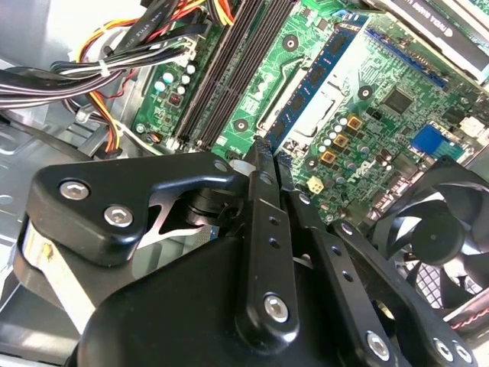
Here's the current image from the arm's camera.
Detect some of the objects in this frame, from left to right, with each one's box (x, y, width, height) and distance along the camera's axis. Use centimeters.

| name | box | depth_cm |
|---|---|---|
| black cable bundle | [0, 70, 121, 40] | 16.1 |
| black cable bundle | [115, 0, 64, 53] | 15.8 |
| green motherboard | [133, 0, 356, 224] | 25.2 |
| black cooling fan | [371, 157, 118, 152] | 20.3 |
| blue heatsink | [411, 125, 54, 35] | 26.4 |

